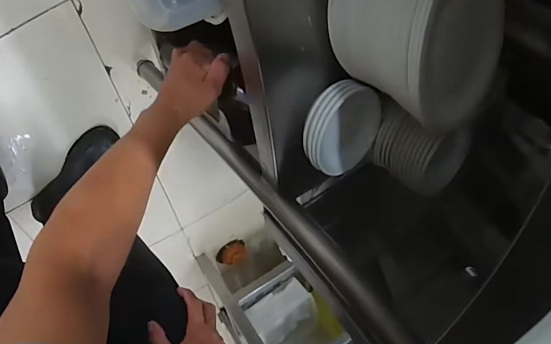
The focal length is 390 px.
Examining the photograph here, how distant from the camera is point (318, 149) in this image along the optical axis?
0.45 metres

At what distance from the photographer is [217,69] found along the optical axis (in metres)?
0.49

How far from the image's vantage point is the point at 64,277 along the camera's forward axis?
27.8 centimetres

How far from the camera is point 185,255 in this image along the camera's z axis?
1.35 meters

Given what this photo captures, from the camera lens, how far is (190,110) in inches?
19.49

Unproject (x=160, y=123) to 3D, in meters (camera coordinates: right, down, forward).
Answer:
(-0.139, -0.059, 0.456)

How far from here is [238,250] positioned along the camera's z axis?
55.73 inches

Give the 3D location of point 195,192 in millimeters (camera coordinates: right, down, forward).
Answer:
(-247, 62, 1186)

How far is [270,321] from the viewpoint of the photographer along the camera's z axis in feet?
4.36

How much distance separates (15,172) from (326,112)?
0.73 m

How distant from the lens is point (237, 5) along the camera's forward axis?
0.35 m

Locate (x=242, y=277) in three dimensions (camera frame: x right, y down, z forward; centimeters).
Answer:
(-12.0, 42.4, 154.9)

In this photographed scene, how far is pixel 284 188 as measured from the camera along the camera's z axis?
1.669 ft
